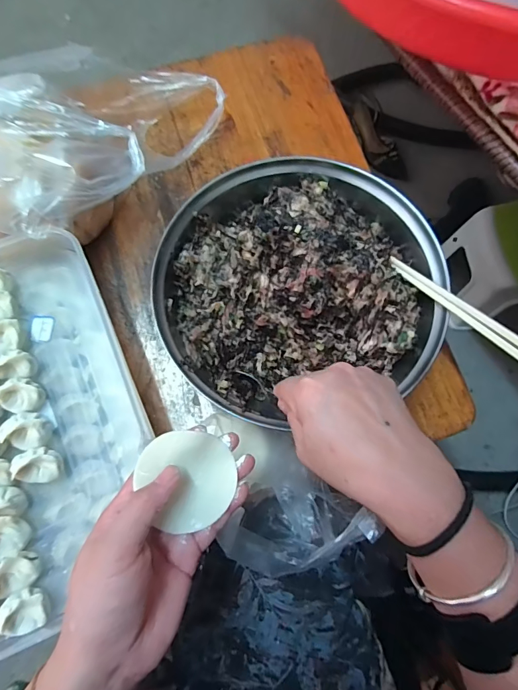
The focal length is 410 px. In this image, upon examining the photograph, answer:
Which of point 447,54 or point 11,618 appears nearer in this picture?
point 11,618

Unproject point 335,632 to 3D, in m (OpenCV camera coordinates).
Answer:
(0.071, 0.267, 0.376)

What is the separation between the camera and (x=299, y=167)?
0.414 meters

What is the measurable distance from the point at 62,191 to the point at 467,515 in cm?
42.4

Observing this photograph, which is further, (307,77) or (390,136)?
(390,136)

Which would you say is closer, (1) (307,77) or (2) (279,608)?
(2) (279,608)

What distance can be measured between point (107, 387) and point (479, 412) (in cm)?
85.8

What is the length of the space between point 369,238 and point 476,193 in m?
0.730

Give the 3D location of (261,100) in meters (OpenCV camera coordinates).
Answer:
(0.004, -0.325, 0.539)

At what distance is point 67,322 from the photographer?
0.419m

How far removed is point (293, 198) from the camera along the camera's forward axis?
407 mm

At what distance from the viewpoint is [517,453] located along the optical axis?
0.872 meters

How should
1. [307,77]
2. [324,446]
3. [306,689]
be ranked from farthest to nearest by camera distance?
[307,77] → [306,689] → [324,446]

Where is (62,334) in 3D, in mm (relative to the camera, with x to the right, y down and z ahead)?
(-202, -11, 417)

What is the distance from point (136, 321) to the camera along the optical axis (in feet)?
1.501

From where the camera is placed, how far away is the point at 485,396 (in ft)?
3.066

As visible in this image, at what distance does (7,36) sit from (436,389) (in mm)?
1661

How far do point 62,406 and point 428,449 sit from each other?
32.9cm

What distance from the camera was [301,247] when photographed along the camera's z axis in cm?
40.2

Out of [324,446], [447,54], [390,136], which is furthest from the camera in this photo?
[390,136]

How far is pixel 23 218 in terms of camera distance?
366 millimetres

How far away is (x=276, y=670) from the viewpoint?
0.367 meters
